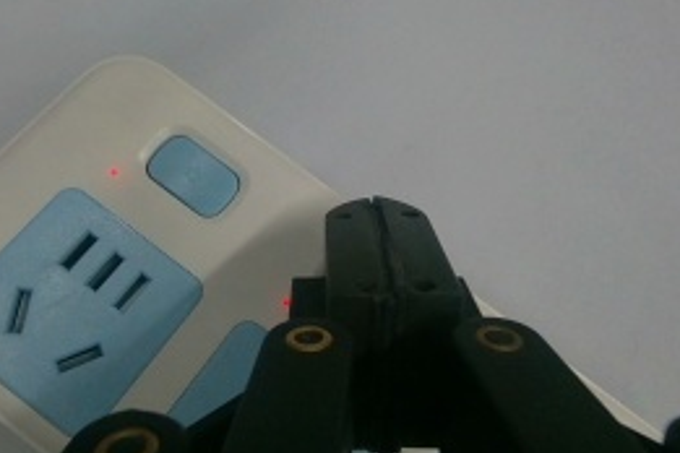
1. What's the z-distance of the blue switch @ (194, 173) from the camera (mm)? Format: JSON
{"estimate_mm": 114}
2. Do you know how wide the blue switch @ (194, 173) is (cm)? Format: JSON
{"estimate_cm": 1.1}
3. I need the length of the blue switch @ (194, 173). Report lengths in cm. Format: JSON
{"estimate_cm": 1.8}
